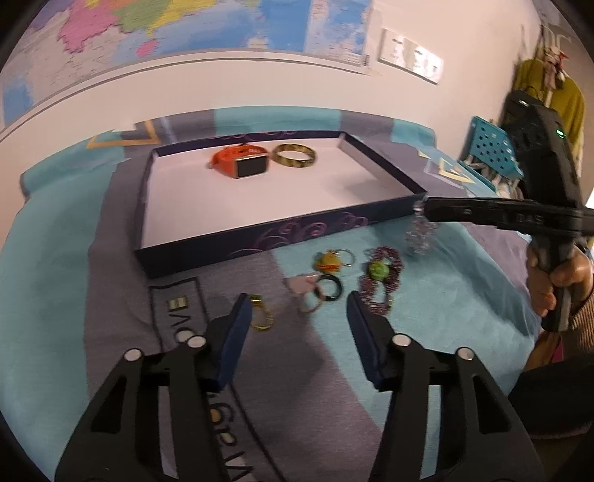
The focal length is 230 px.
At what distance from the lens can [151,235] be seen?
6.83 inches

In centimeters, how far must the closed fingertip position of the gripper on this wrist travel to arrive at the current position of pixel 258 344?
3.9

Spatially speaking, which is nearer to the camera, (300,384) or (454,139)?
(300,384)

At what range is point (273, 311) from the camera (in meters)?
0.148

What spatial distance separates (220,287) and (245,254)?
1.32 inches

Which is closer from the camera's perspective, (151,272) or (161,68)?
(151,272)

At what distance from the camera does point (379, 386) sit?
0.061 m

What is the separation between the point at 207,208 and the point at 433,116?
27.93 inches

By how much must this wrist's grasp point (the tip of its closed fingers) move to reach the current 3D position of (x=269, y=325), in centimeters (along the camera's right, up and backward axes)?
(-1.9, -2.1, -0.9)

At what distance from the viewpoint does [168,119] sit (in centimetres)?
29.5

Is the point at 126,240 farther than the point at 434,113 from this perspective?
No

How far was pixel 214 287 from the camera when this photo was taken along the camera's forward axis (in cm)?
15.3

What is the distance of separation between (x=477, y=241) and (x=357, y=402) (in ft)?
0.862

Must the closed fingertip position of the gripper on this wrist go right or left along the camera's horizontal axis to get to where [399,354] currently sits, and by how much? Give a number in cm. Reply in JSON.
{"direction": "right", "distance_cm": 3.6}

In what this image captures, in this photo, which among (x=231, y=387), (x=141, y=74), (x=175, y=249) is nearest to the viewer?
(x=231, y=387)

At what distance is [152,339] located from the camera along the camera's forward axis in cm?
11.4

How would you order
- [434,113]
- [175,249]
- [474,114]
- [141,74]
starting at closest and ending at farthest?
[175,249], [141,74], [434,113], [474,114]

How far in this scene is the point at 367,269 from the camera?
183mm

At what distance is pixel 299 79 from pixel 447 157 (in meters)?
0.420

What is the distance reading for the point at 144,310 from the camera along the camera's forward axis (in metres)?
0.127

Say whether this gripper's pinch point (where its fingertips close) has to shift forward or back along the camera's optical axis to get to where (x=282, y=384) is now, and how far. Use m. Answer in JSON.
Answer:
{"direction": "back", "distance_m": 0.018}

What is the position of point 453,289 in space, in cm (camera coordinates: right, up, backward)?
(14.9, -4.8, -17.9)

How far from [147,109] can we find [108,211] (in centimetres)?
21.2

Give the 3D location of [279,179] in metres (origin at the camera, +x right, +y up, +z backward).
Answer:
(-0.022, 0.071, -0.262)

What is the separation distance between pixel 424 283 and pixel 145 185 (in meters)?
0.284

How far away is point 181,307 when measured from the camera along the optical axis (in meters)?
0.136

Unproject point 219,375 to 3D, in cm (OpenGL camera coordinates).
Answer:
(-2.6, -4.6, -6.3)
